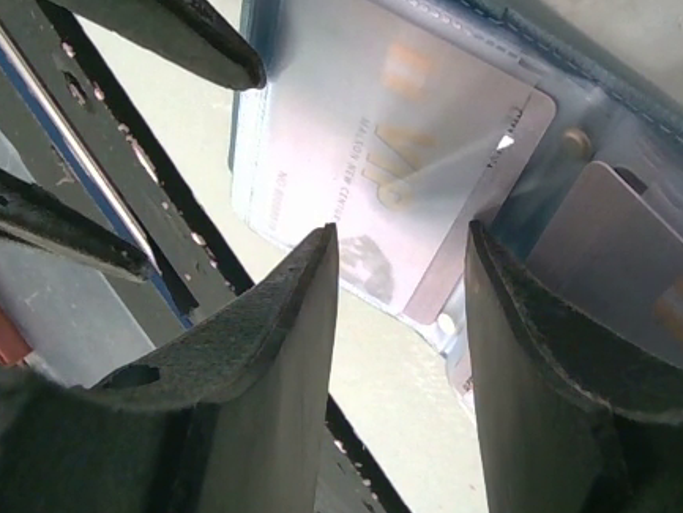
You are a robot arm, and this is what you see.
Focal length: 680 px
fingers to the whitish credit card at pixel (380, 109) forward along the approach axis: 0.012 metres.
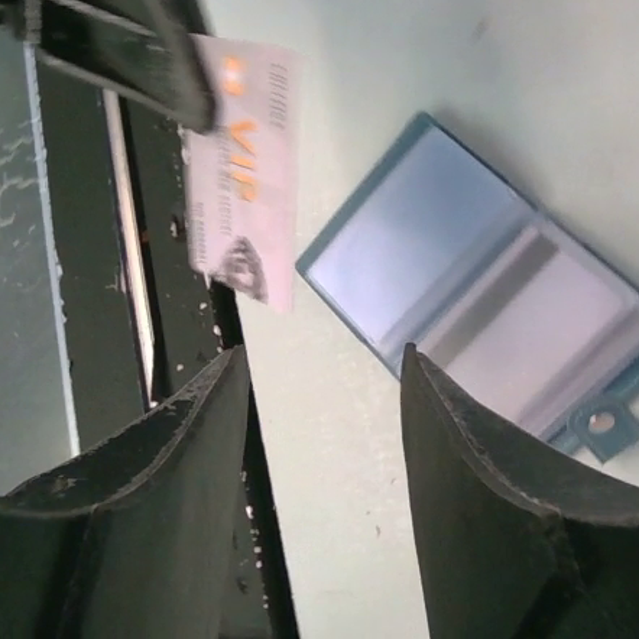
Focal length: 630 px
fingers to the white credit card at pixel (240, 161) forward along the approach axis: 0.081 metres.
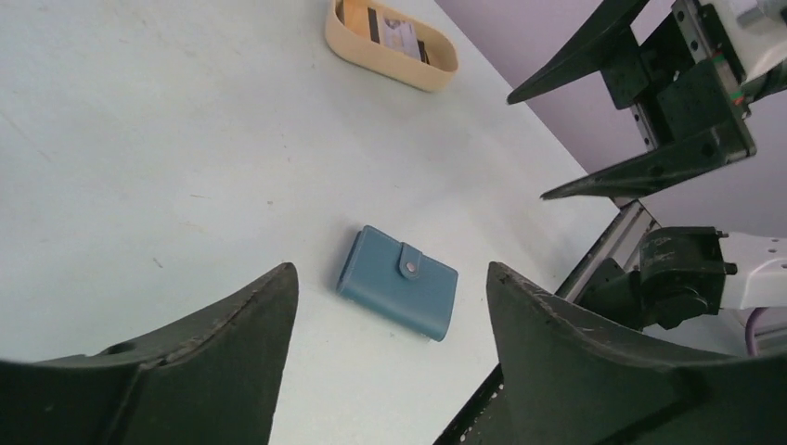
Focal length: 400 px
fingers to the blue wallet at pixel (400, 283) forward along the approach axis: 0.104 metres.
